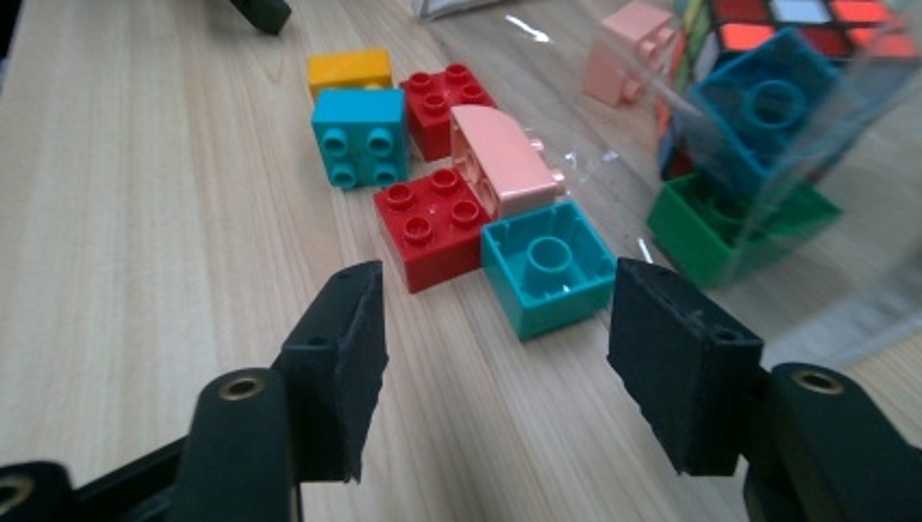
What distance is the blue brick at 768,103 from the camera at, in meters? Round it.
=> 0.13 m
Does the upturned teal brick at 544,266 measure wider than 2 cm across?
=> Yes
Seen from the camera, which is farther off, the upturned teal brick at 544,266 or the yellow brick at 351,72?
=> The yellow brick
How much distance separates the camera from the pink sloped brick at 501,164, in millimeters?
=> 149 mm
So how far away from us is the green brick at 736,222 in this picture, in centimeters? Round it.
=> 14 cm
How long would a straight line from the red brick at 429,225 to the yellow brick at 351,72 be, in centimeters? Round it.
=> 8 cm
